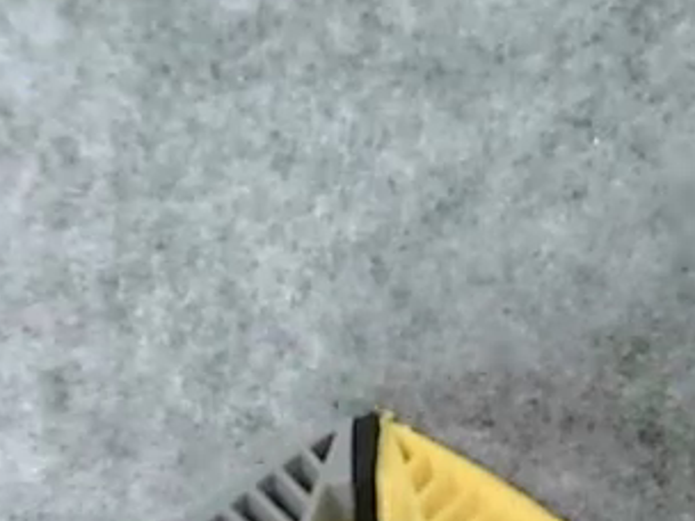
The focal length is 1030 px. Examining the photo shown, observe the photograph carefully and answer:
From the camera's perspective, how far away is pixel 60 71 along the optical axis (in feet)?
0.512

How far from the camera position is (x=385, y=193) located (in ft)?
0.482

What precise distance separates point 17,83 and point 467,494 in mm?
91

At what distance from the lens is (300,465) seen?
0.125 meters

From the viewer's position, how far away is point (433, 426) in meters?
0.143

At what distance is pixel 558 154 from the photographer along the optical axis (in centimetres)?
14.3

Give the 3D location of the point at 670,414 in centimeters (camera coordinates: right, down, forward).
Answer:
(4.4, 2.1, 13.7)

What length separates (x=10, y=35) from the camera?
15.8 cm

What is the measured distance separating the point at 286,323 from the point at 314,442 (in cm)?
2.3

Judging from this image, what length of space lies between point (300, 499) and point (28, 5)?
0.282ft

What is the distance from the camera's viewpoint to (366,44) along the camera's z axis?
149mm

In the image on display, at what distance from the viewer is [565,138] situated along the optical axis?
0.470ft

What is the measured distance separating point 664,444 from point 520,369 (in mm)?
22

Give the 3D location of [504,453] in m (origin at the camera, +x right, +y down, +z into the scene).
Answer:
(0.022, 0.027, 0.141)

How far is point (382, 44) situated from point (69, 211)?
5.1 centimetres

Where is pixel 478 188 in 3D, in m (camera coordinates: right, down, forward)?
(0.018, -0.010, 0.145)

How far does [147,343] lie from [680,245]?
7.6 centimetres

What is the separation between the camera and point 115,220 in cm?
15.3
